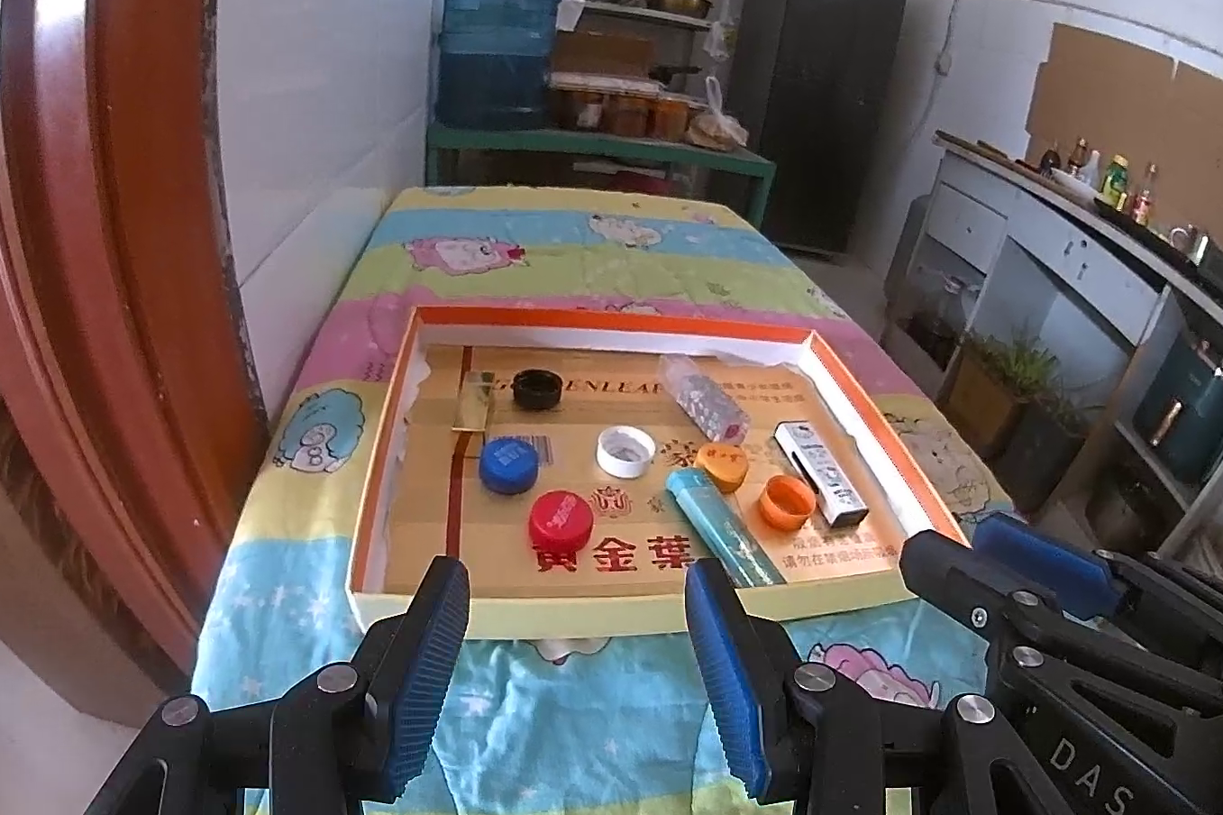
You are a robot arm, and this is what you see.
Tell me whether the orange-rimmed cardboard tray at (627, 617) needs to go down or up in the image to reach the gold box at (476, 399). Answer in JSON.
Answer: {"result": "up"}
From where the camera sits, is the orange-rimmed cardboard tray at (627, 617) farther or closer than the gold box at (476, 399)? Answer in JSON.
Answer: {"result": "closer"}
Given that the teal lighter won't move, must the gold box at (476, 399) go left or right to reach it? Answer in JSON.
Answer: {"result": "right"}
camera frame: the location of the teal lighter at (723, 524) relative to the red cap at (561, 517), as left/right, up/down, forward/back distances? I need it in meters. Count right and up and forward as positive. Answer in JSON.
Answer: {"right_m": 0.078, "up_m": -0.006, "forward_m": 0.007}
